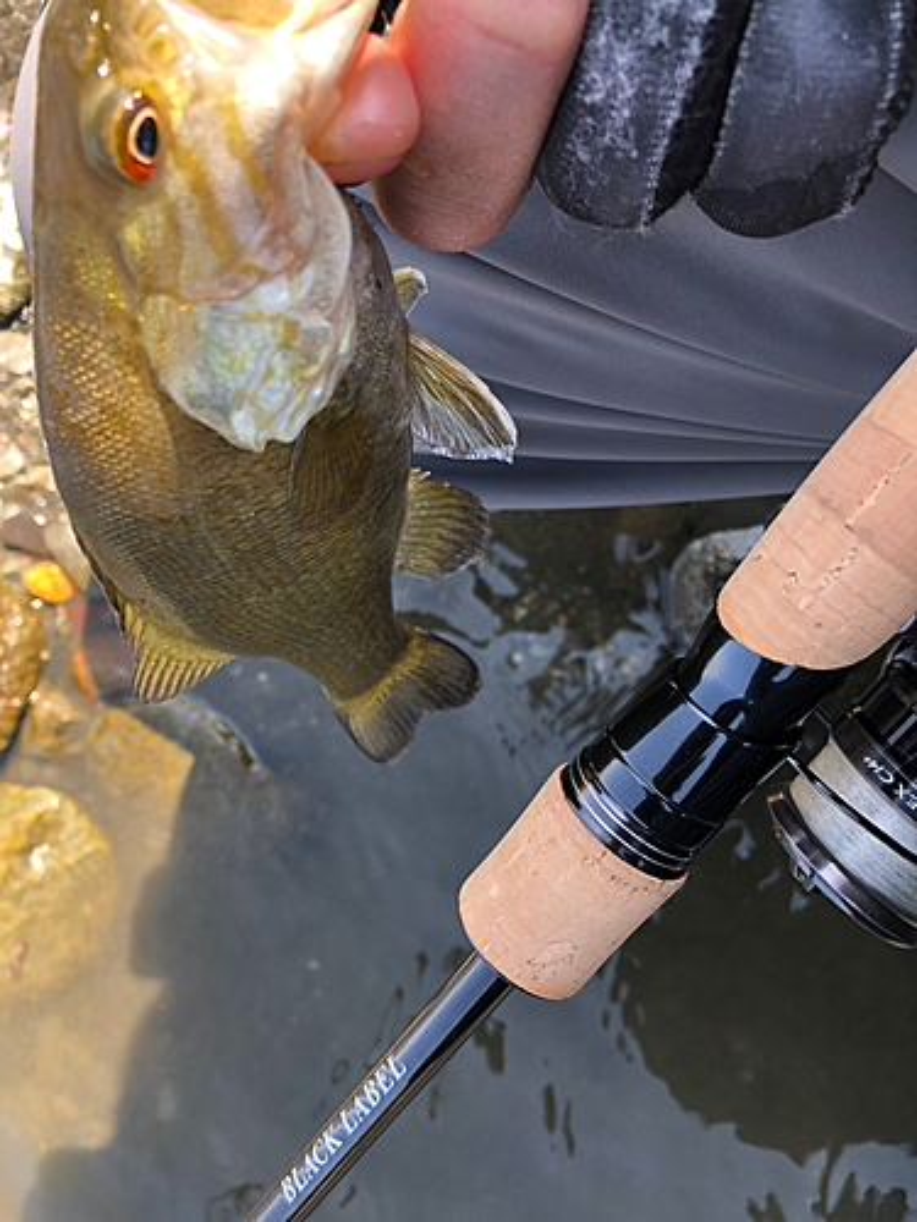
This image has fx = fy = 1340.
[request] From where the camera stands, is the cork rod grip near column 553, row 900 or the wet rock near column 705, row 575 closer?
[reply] cork rod grip
